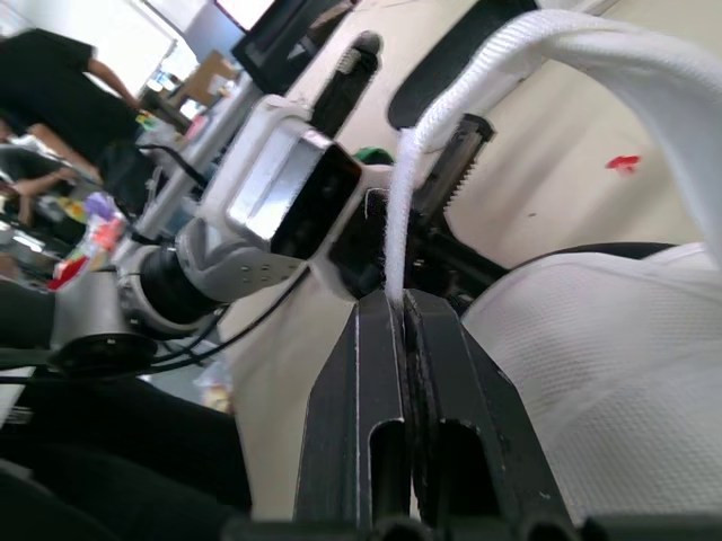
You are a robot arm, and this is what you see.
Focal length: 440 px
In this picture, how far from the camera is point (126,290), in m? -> About 0.293 metres
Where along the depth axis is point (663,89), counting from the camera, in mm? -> About 74 millimetres
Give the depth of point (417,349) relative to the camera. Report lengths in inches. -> About 2.8 inches
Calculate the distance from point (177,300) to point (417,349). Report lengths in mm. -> About 248 millimetres
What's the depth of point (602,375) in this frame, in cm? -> About 9.7 centimetres
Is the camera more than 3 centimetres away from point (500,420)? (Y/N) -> Y
